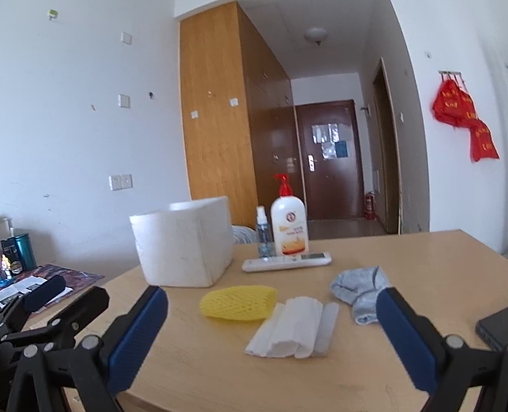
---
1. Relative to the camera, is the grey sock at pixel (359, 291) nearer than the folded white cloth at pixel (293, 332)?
No.
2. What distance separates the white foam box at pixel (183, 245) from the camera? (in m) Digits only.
0.5
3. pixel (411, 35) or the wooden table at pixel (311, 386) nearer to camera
wooden table at pixel (311, 386)
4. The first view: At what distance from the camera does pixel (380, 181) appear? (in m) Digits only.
3.1
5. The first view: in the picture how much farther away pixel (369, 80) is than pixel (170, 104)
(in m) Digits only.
1.0
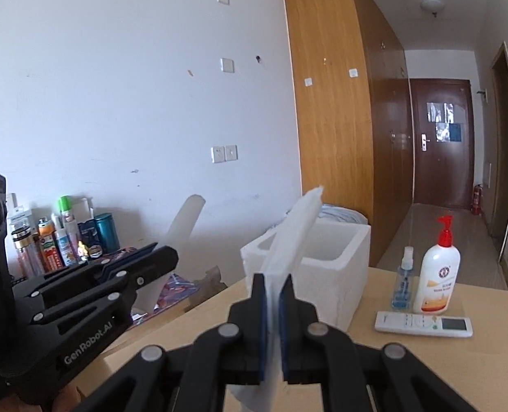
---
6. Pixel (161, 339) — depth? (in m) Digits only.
0.4
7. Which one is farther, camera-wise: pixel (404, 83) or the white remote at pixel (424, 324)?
pixel (404, 83)
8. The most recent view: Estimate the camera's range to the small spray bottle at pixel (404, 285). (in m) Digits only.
0.4
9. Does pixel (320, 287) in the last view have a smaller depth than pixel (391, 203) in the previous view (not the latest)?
Yes.
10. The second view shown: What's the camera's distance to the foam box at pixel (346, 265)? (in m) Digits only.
0.3
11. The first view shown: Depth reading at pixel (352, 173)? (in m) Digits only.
4.0
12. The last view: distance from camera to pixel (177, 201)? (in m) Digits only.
1.2
